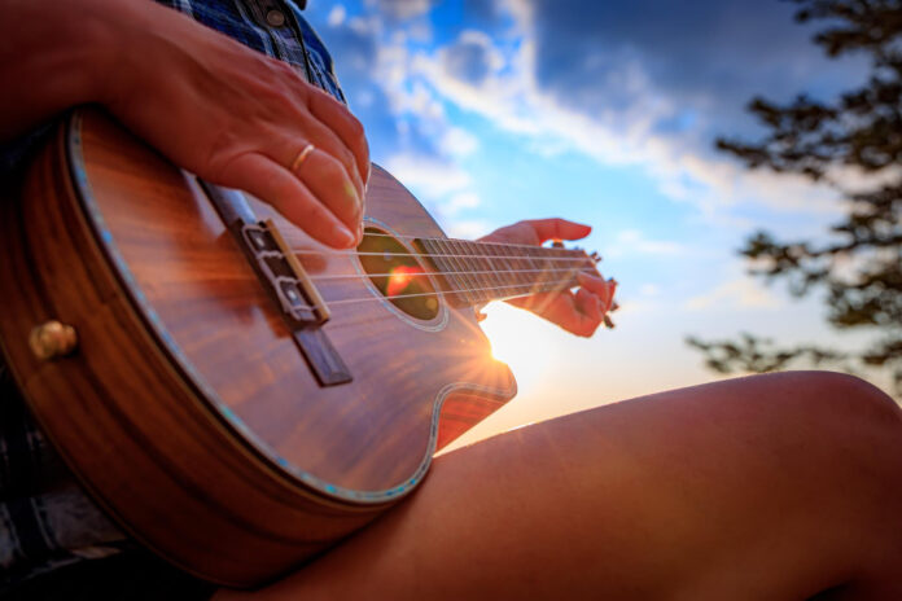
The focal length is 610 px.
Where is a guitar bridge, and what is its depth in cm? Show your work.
Position in the image: (293, 297)
Opposite edges: (252, 222), (340, 382)
Size in the image = sqrt((340 - 252)^2 + (382 - 222)^2) = 183 px
Real size: about 7.8 cm
Depth = focal length * real size / size in the image = 610 * 7.8 / 183 = 26.0 cm
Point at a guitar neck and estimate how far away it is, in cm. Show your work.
Position in the image: (502, 268)
Opposite edges: (433, 264), (591, 270)
Size in the image = sqrt((591 - 433)^2 + (270 - 264)^2) = 158 px
Real size: about 13.4 cm
Depth = focal length * real size / size in the image = 610 * 13.4 / 158 = 51.7 cm
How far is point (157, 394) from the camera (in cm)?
19.8
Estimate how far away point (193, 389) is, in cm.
19.7
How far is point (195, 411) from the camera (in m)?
0.198
